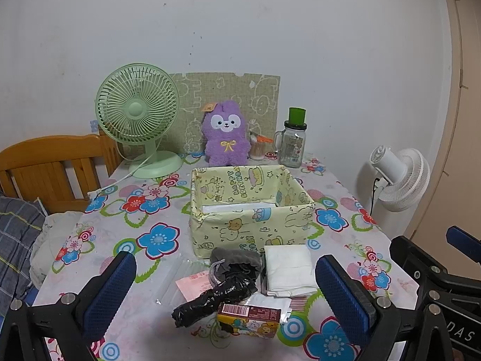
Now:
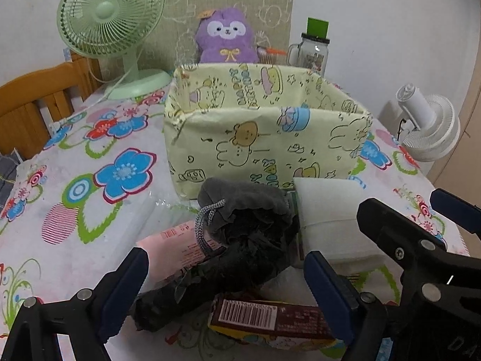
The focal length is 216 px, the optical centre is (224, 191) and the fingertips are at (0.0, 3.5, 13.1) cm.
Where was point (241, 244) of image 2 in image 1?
[232, 280]
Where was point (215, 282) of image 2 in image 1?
[219, 299]
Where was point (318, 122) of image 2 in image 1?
[277, 214]
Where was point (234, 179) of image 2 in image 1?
[229, 247]
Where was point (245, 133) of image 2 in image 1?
[235, 224]
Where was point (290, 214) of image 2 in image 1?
[260, 266]
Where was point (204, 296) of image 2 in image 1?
[213, 308]
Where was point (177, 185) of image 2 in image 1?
[196, 250]
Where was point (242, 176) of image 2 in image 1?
[234, 246]
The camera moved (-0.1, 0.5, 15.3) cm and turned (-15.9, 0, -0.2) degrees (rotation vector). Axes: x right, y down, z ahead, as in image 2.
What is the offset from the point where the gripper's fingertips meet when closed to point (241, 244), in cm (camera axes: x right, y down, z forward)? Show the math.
Same point in image 1: (232, 280)
Lens distortion: too large to triangulate
Depth by eye ≈ 13.8 cm
Right of the camera = (x − centre x) × depth ÷ focal length = (241 − 224) × 13.8 ÷ 216 = 1.1 cm
Down from the camera = (y − centre y) × depth ÷ focal length = (244 − 191) × 13.8 ÷ 216 = 3.4 cm
From the fingertips = (right, down, depth) − fingertips = (1.1, 3.4, 13.8) − (0.0, 3.5, 13.1) = (1.1, -0.1, 0.7) cm
Between the fingers? maybe
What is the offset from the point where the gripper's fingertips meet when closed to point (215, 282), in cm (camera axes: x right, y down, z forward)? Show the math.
Same point in image 1: (219, 299)
Lens distortion: too large to triangulate
Depth by eye ≈ 11.9 cm
Right of the camera ≈ -0.5 cm
Down from the camera ≈ 5.4 cm
From the fingertips = (right, down, depth) − fingertips = (-0.5, 5.4, 11.9) − (0.0, 3.5, 13.1) = (-0.5, 1.9, -1.2) cm
Between the fingers? maybe
